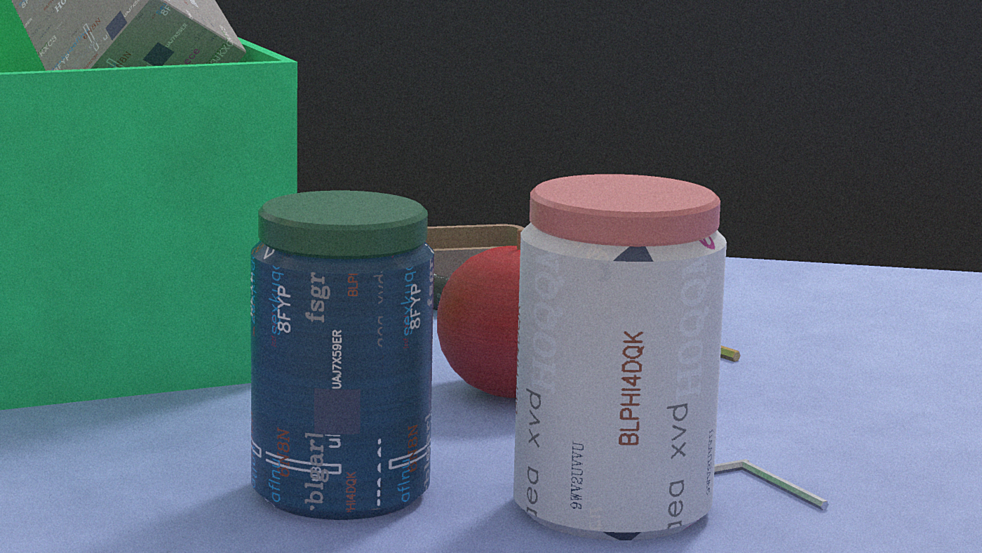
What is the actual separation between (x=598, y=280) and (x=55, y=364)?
331 mm

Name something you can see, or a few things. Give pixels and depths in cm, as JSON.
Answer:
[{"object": "jar", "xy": [619, 355], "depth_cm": 89.8}]

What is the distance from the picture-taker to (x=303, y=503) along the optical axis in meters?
0.934

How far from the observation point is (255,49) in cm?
114.3

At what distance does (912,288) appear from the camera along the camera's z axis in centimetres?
136.9

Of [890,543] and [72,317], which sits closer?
[890,543]

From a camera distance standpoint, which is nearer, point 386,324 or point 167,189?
point 386,324

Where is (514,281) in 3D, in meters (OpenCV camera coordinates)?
(0.012, 0.002, 1.085)

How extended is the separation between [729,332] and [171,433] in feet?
1.189

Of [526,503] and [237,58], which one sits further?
[237,58]

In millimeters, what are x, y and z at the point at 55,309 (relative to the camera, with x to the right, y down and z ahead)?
(-219, 16, 1079)

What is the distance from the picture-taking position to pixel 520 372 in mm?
934

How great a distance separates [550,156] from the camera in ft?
5.284

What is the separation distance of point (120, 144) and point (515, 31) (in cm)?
56.9

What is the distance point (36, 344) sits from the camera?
1079mm

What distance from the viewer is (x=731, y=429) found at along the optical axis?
3.535 ft

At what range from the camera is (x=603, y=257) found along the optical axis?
2.920 feet

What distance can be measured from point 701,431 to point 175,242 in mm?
318
